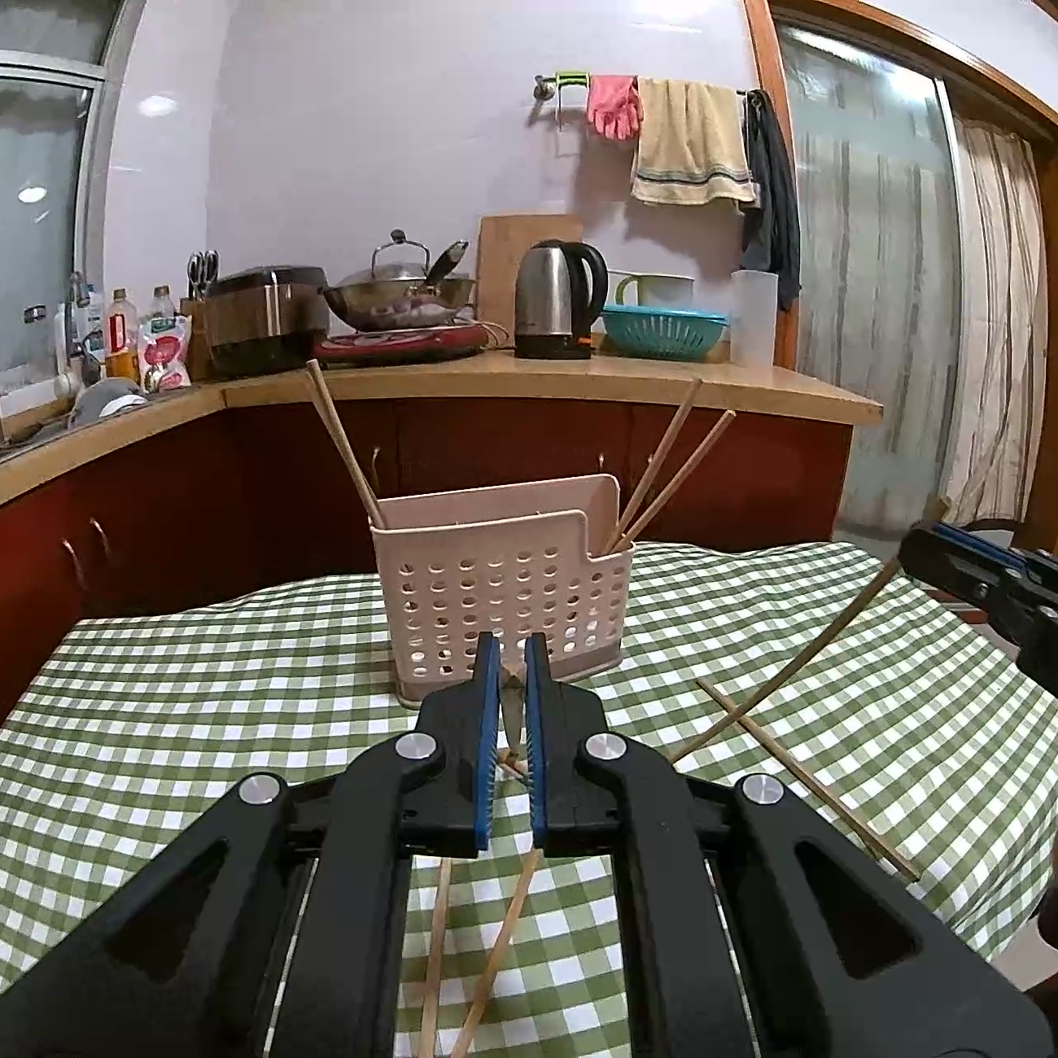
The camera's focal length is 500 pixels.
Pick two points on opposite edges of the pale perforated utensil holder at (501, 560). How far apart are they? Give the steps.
Physical span ≈ 17.7 cm
Edges: (385, 602), (630, 566)
Span in pixels = √((630 - 385)² + (602 - 566)²) = 248 px
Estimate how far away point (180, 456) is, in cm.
71.6
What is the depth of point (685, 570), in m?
0.545
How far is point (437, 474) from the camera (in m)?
0.802
